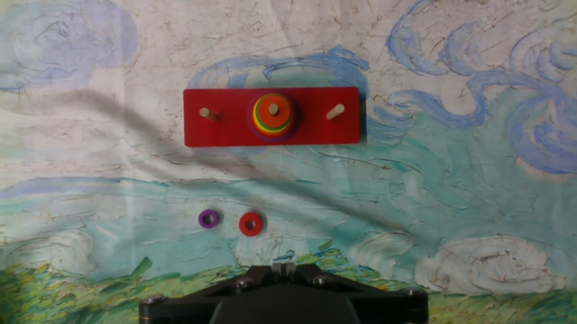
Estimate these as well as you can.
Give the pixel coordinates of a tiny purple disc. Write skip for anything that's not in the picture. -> x=209, y=217
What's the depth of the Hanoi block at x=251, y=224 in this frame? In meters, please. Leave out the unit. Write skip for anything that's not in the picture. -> 0.422
